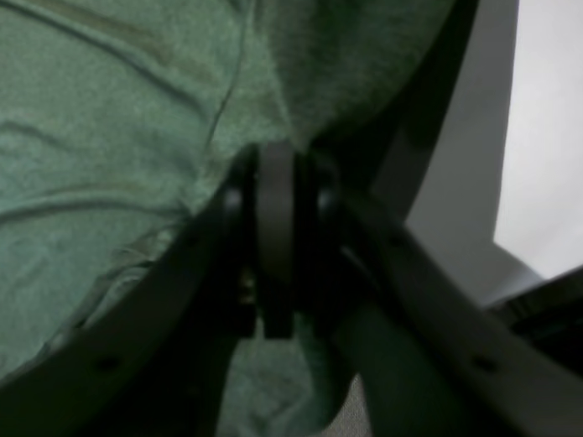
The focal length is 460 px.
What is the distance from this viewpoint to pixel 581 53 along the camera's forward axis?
0.449 feet

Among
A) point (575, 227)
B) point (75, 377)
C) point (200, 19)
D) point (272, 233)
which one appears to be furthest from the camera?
point (200, 19)

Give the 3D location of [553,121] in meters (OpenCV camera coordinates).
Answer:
(0.084, -0.031, 0.141)

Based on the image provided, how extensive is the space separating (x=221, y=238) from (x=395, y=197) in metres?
0.091

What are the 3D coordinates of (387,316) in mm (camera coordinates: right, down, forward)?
(16, 16, 75)

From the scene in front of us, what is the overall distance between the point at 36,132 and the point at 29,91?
3.7 cm

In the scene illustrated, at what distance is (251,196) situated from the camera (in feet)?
0.320

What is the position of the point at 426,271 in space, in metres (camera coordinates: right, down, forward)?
(0.023, 0.009, 0.077)

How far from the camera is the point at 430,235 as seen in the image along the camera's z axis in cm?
16.2

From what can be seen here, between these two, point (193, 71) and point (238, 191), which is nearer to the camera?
point (238, 191)

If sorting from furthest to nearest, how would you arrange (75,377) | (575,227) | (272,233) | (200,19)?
(200,19) > (575,227) > (272,233) > (75,377)

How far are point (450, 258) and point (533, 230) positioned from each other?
0.095 feet

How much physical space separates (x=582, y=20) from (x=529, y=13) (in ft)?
0.055

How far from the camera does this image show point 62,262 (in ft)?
1.062

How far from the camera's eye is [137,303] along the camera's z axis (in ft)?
0.235

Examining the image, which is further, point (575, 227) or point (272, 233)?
point (575, 227)

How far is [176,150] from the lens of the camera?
26.1 centimetres

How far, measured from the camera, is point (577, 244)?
0.135 m

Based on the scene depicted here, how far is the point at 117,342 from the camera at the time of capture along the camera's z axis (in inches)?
2.47

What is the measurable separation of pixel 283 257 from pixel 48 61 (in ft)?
1.125

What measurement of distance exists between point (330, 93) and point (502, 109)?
0.204 ft

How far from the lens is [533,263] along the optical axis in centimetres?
14.3

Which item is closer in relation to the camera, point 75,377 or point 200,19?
point 75,377
